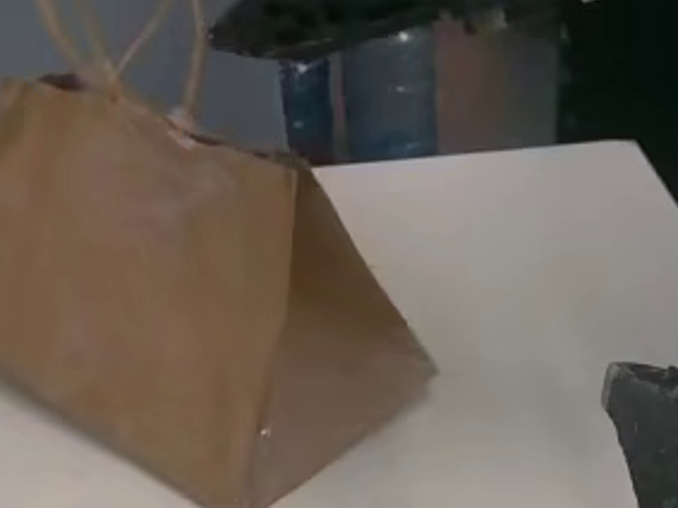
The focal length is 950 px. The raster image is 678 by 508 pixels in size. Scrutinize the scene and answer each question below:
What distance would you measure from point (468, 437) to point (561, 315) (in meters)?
0.100

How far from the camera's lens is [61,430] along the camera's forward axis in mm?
394

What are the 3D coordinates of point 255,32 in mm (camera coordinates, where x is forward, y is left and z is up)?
(286, 26, 66)

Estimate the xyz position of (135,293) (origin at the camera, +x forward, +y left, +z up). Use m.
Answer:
(0.362, 0.079, -0.015)

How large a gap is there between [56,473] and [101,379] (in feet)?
0.139

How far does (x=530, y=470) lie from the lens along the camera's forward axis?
0.354m

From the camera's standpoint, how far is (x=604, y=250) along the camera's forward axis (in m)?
0.502

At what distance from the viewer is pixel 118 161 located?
367 mm

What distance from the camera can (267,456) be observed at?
0.347 m

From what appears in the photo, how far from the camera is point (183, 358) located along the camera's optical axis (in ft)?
1.142

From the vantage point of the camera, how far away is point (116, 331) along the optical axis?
36.9 cm

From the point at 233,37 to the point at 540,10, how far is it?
0.088 metres

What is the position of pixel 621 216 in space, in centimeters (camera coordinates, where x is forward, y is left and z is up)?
(53.4, -15.0, 1.9)

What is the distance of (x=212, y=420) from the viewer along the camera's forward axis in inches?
13.44

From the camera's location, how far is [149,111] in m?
0.359
